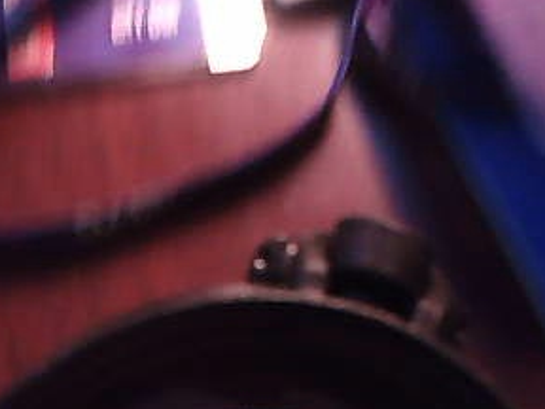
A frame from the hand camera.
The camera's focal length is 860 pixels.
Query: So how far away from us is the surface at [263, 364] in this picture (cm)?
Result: Close to 8.2 cm.
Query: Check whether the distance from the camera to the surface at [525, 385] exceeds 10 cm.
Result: yep
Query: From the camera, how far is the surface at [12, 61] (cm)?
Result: 24.7 cm, roughly.
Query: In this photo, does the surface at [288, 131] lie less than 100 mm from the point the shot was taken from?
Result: nope
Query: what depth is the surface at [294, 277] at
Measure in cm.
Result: About 8.8 cm.
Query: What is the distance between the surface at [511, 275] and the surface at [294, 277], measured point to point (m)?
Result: Somewhere around 0.151 m.
